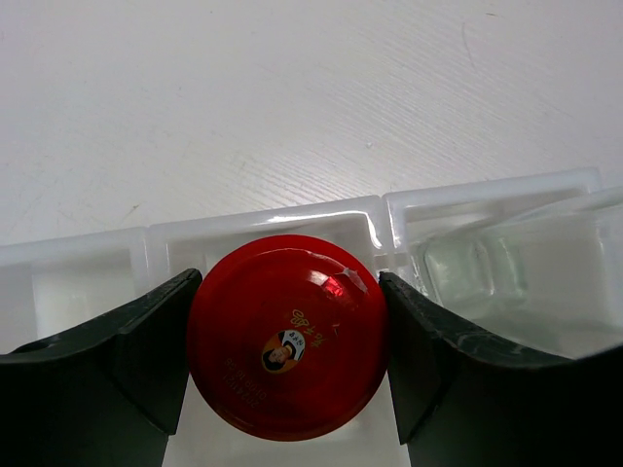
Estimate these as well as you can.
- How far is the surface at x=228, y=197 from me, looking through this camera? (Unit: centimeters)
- approximately 27.4 cm
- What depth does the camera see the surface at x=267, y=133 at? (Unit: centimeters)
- approximately 27.9 cm
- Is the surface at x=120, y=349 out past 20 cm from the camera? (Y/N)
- N
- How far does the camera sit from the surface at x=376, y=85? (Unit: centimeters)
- approximately 28.5 cm
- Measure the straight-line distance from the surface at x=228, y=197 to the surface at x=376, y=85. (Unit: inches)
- approximately 5.4 in
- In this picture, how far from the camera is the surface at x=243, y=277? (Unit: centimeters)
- approximately 11.8 cm
